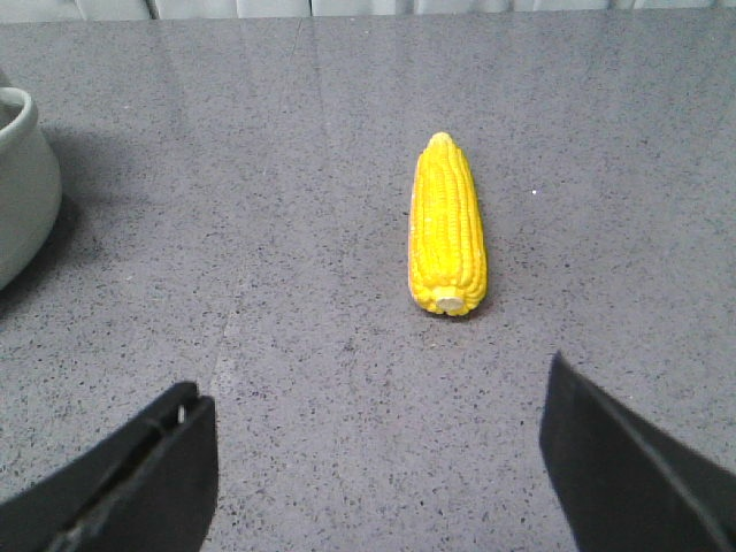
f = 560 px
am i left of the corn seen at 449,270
yes
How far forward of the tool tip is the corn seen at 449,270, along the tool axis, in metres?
0.230 metres
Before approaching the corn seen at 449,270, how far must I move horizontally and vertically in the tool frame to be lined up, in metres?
right: 0.048 metres / down: 0.057 metres
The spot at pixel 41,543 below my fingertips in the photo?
yes
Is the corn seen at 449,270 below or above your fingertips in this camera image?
above
